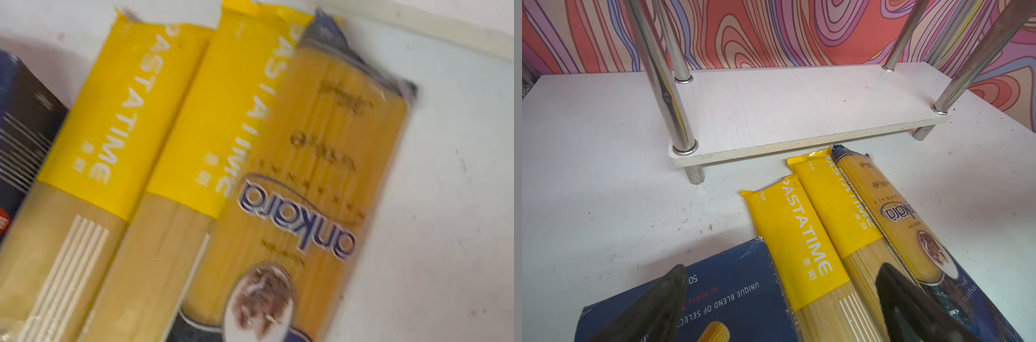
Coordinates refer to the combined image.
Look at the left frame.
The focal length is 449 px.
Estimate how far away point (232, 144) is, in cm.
29.9
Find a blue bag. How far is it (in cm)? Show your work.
Pixel: (266, 248)
Edges: (209, 239), (343, 294)
Size in pixels = sqrt((343 - 209)**2 + (294 - 239)**2) = 145 px
True size ~ 8.7 cm
Depth = focal length * true size / size in pixels = 449 * 8.7 / 145 = 26.9 cm
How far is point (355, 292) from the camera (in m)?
0.280
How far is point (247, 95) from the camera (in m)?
0.306
